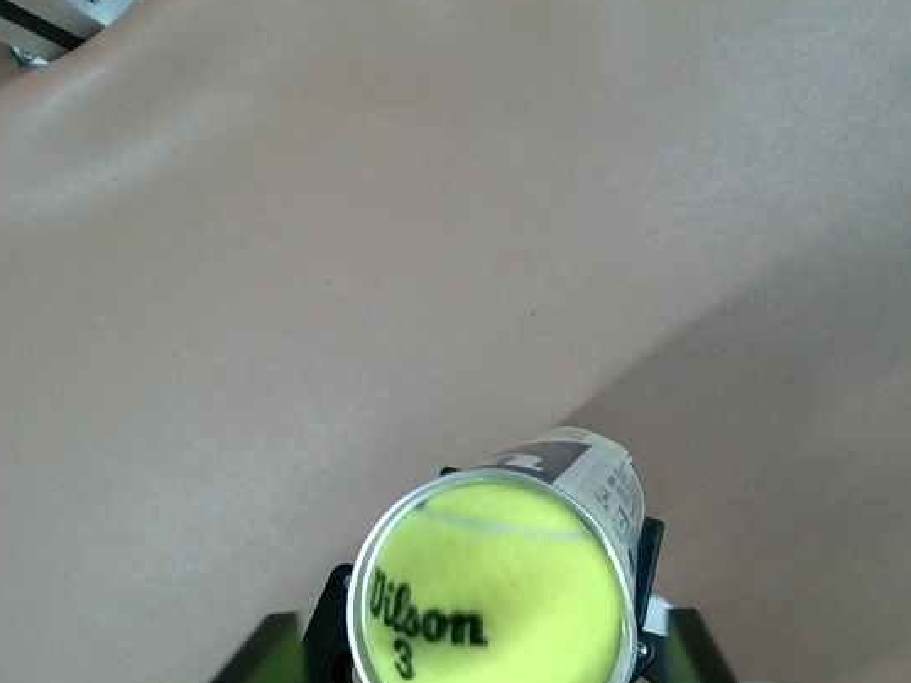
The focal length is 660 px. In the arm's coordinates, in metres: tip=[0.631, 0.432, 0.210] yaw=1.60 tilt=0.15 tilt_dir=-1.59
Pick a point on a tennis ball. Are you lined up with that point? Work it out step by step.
Tennis ball: at (490, 631)
Going straight down, the gripper lands at: (485, 624)
Gap right in the picture ≈ 0.002 m
Gap up in the picture ≈ 0.000 m
Picture right, in the arm's axes = (cos(yaw), sin(yaw)) = (cos(1.60), sin(1.60)) = (-0.029, 1.000)
Picture up, in the arm's axes = (-sin(yaw), cos(yaw)) = (-1.000, -0.029)
Move = gap right × picture right + gap up × picture up = 0.002 × (-0.029, 1.000) + 0.000 × (-1.000, -0.029) = (0.000, 0.002) m
Goal = tip + move = (0.631, 0.432) + (0.000, 0.002) = (0.631, 0.434) m
Length of the move = √(0.000² + 0.002²) = 0.002 m
Lined up (within 0.02 m)? 0.002 < 0.02, so yes
